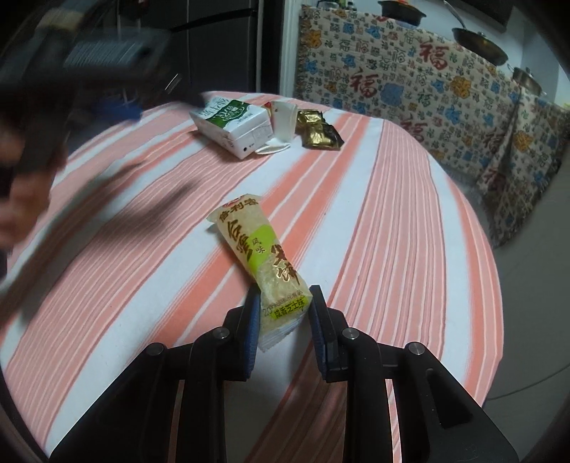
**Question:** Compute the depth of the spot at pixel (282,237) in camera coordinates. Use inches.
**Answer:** Around 6.0 in.

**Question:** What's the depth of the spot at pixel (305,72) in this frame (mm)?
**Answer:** Around 745 mm.

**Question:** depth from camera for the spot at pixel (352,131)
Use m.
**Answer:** Around 0.294 m.

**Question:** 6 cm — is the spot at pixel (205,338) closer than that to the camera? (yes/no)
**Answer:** No.

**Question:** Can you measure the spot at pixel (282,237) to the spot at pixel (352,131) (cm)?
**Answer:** Around 23.8 cm.

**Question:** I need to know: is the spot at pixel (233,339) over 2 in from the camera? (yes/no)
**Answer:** Yes.

